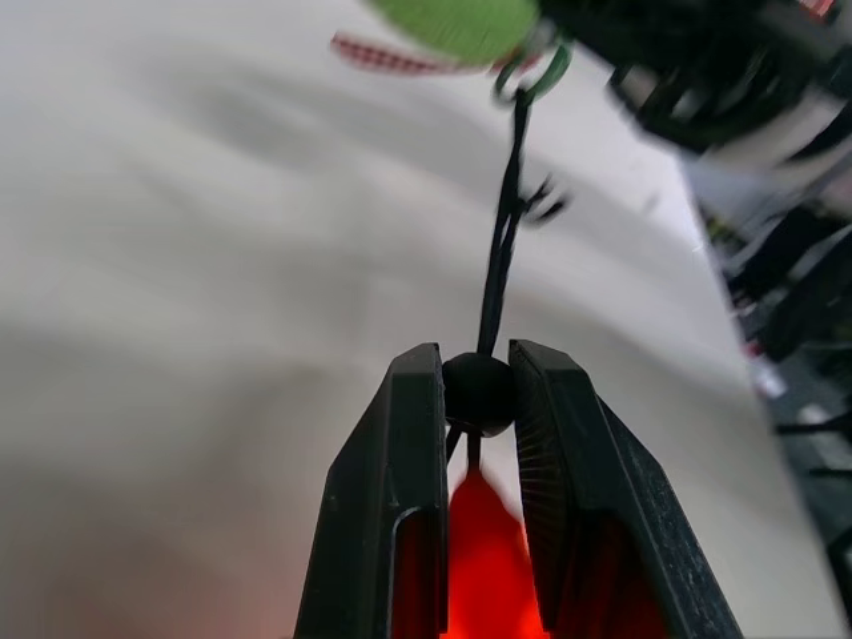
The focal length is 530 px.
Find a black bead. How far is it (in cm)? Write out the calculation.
Location: (481, 398)
Opposite edges: (477, 353), (483, 436)
Size in pixels = √((483 - 477)² + (436 - 353)²) = 83 px
Actual size ≈ 1.5 cm
Distance from the camera = focal length × actual size / size in pixels = 530 × 1.5 / 83 = 9.6 cm
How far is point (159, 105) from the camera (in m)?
0.172
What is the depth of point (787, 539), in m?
0.198
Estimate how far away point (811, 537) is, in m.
0.208
